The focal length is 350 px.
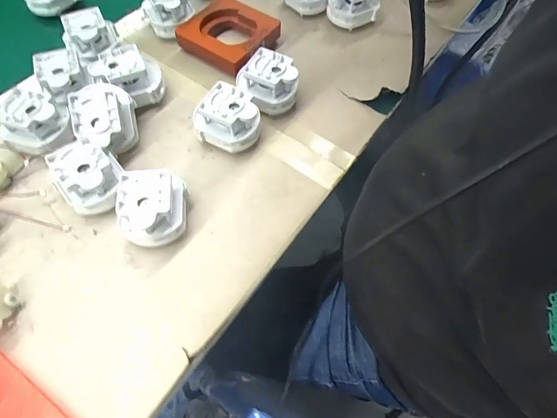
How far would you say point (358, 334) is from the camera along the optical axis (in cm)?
44.7

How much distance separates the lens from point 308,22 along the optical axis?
485mm

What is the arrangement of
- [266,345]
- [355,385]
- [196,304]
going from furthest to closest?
1. [266,345]
2. [355,385]
3. [196,304]

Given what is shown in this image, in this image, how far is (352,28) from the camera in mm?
474

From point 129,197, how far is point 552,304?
0.30 metres

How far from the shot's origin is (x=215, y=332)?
0.960 ft

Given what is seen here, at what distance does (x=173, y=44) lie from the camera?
45.2 centimetres

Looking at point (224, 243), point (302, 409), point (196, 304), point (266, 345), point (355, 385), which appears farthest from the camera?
point (302, 409)

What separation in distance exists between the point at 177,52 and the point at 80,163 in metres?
0.22

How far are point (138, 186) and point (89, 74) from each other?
0.15 m

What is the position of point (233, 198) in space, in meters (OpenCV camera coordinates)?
(-0.047, -0.011, 0.362)

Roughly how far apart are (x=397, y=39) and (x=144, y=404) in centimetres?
50.6

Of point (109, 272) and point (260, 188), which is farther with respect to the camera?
point (260, 188)

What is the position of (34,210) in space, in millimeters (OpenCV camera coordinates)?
(-233, 1, 334)

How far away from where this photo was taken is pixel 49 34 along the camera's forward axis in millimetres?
612

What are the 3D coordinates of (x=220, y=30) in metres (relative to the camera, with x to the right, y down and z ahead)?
(-0.076, -0.234, 0.458)

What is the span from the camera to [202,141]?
376 millimetres

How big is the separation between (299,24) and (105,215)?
359mm

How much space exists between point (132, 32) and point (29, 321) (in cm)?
36.6

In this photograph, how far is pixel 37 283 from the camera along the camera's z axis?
1.021ft

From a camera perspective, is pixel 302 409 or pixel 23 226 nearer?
pixel 23 226

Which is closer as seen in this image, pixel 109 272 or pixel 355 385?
pixel 109 272

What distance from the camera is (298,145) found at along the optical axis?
0.39m
